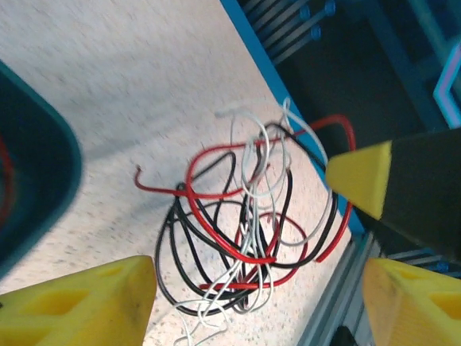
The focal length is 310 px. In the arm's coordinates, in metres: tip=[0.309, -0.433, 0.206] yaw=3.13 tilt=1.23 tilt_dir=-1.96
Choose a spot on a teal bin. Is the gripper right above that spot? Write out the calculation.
Teal bin: pixel (40, 140)
Spot straight below the gripper: (56, 321)
Gap right in the image ≈ -0.057 m
Gap up in the image ≈ 0.097 m
Image right, in the arm's axes = (cos(yaw), sin(yaw)) = (cos(3.13), sin(3.13)) = (-1.000, 0.012)
Image up, in the arm's axes = (-sin(yaw), cos(yaw)) = (-0.012, -1.000)
Move = gap right · image right + gap up · image up = -0.057 · (-1.000, 0.012) + 0.097 · (-0.012, -1.000) = (0.056, -0.098) m
Target = tip + move = (0.309, -0.433) + (0.056, -0.098) = (0.365, -0.531) m
Distance to move = √(0.056² + (-0.098)²) = 0.113 m
Lined up (within 0.02 m)? 0.113 ≥ 0.02, so no
